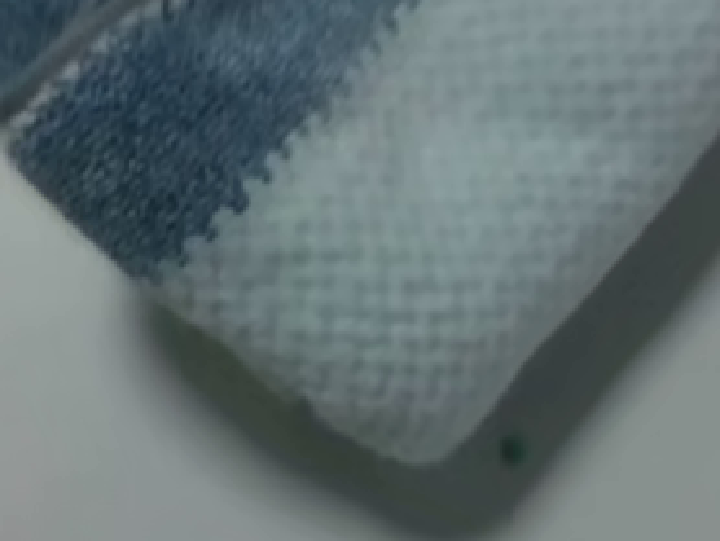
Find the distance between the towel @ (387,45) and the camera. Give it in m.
0.374
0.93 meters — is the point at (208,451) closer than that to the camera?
Yes
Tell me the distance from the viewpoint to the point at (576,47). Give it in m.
0.384
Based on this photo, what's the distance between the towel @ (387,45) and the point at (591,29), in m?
0.051
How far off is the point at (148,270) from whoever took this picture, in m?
0.362
